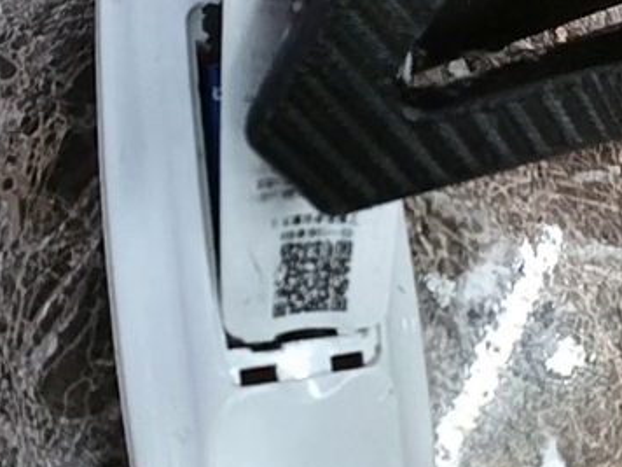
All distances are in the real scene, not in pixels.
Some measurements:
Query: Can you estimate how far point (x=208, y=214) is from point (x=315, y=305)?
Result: 0.019 metres
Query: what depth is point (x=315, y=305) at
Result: 0.082 metres
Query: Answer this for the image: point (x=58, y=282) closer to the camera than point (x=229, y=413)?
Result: nope
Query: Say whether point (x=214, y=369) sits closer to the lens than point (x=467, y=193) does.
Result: yep
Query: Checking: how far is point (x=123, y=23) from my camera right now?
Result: 0.087 metres
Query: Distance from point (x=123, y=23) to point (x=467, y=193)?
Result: 0.072 metres
